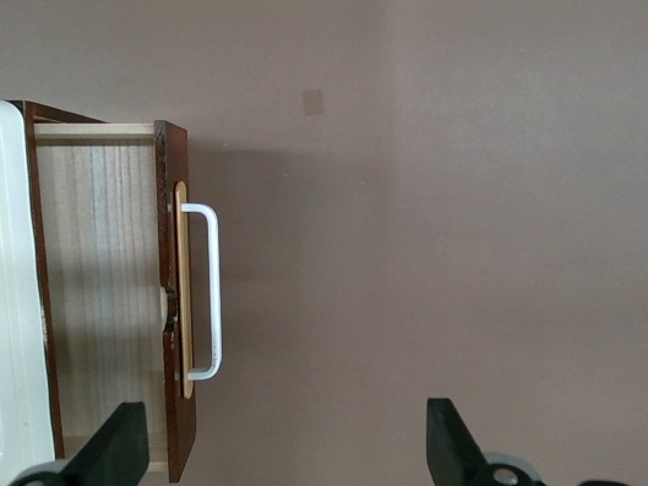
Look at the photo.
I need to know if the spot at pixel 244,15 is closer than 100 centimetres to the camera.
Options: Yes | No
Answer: Yes
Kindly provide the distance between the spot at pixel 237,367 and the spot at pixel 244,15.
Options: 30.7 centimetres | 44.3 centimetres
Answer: 44.3 centimetres
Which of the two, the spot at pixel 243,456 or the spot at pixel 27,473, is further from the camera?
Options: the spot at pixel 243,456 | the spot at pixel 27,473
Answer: the spot at pixel 243,456
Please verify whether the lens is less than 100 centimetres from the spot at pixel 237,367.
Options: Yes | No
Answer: Yes
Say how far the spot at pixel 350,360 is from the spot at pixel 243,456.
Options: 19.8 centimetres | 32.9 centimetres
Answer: 19.8 centimetres
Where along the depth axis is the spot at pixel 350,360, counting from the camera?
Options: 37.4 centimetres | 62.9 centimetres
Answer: 62.9 centimetres
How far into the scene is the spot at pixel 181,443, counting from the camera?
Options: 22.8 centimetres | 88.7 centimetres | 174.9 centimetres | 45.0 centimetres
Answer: 45.0 centimetres
